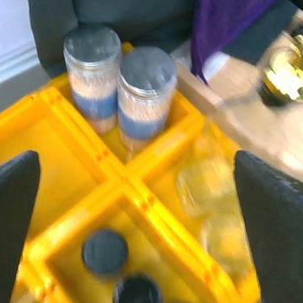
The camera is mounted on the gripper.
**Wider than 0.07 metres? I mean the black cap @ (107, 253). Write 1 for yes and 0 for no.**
0

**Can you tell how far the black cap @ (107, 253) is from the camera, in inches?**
11

